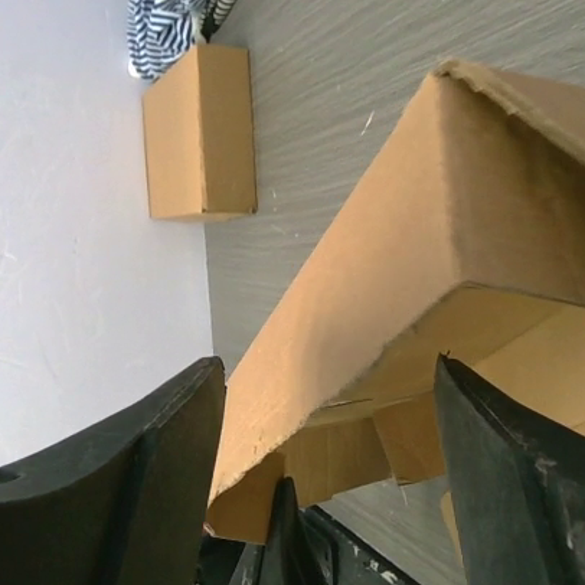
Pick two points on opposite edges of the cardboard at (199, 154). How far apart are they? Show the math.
True span ≈ 18.5 cm
Endpoints: (194, 46), (203, 219)
Span in pixels = √((203 - 194)² + (219 - 46)²) = 173 px
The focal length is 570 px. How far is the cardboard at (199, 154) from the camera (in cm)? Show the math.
Depth = focal length · true span / span in pixels = 570 · 18.5 / 173 = 61.0 cm
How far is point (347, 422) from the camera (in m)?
0.428
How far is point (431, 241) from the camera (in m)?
0.106
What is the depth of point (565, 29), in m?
0.296
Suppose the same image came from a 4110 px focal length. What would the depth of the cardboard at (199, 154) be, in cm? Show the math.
Depth = focal length · true span / span in pixels = 4110 · 18.5 / 173 = 439.5 cm
